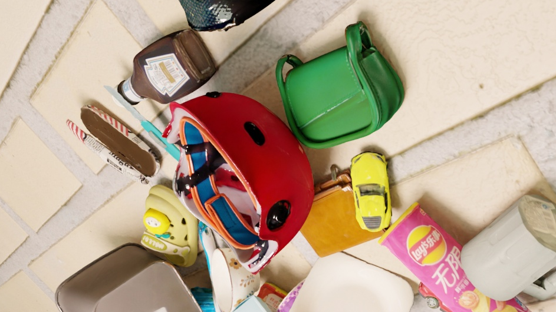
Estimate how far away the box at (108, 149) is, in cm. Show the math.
Edge pixels: (66, 120), (151, 183)
Physical size: about 17.3 cm
Size in the image = sqrt((151 - 66)^2 + (183 - 120)^2) = 106 px
Focal length: about 540 px
Depth = focal length * physical size / size in the image = 540 * 17.3 / 106 = 88.1 cm
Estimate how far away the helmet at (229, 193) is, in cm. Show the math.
Edge pixels: (170, 103), (297, 233)
Physical size: about 23.1 cm
Size in the image = sqrt((297 - 170)^2 + (233 - 103)^2) = 182 px
Depth = focal length * physical size / size in the image = 540 * 23.1 / 182 = 68.5 cm
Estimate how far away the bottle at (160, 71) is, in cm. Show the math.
Edge pixels: (121, 97), (206, 47)
Physical size: about 13.8 cm
Size in the image = sqrt((206 - 121)^2 + (97 - 47)^2) = 99 px
Depth = focal length * physical size / size in the image = 540 * 13.8 / 99 = 75.3 cm
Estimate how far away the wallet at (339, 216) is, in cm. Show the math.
Edge pixels: (333, 165), (372, 240)
Physical size: about 11.9 cm
Size in the image = sqrt((372 - 333)^2 + (240 - 165)^2) = 85 px
Depth = focal length * physical size / size in the image = 540 * 11.9 / 85 = 75.6 cm
